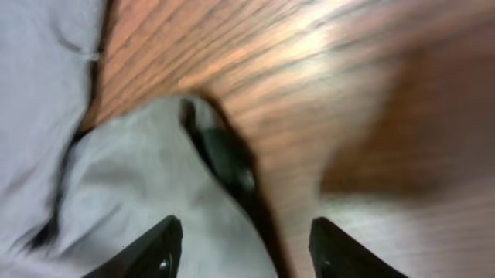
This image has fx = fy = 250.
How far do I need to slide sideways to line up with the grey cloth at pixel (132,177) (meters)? left by 0.067 meters
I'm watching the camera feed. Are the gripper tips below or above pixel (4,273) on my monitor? above
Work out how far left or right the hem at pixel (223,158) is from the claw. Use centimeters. left by 1.1 centimeters
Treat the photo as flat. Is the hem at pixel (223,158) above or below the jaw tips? above
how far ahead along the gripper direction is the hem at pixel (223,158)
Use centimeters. approximately 3.4 centimeters
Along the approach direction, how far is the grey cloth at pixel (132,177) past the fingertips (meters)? approximately 0.053 meters
